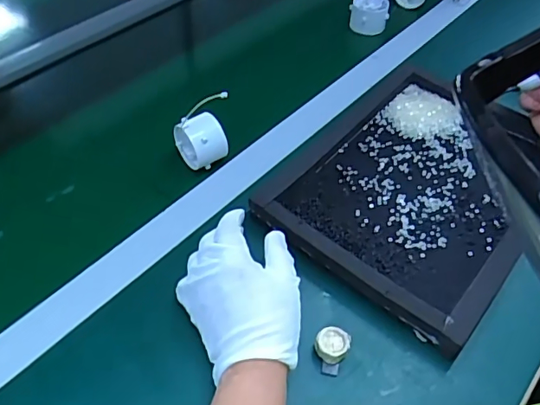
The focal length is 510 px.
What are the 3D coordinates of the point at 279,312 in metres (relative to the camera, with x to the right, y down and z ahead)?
(0.006, 0.077, 0.354)

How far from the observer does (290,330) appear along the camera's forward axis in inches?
13.93

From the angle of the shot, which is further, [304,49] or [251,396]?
[304,49]

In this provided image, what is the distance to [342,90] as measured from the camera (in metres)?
0.603

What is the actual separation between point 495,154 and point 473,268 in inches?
5.99

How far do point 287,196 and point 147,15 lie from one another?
40.7 centimetres

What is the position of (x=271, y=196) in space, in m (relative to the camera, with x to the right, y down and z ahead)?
(0.001, -0.005, 0.467)

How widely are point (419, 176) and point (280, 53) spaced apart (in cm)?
64.4

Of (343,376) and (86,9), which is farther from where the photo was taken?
(86,9)

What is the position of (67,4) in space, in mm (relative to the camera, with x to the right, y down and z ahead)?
(-404, -395, 1006)

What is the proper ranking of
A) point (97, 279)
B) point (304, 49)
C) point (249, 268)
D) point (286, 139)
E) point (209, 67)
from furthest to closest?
point (304, 49)
point (209, 67)
point (286, 139)
point (97, 279)
point (249, 268)

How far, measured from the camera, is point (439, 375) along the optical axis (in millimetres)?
390

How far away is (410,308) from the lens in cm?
39.6

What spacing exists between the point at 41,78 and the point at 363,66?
407mm

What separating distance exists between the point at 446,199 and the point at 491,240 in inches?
2.23

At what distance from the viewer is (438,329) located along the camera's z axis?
0.386 meters

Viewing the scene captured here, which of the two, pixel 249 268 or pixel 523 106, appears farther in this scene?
pixel 523 106

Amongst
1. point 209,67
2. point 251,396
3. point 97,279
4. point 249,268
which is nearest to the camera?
point 251,396

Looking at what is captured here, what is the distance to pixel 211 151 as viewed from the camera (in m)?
0.504

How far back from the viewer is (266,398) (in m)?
0.326

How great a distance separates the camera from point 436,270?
43.8 cm

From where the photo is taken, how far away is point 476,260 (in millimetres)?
444

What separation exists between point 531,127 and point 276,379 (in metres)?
0.390
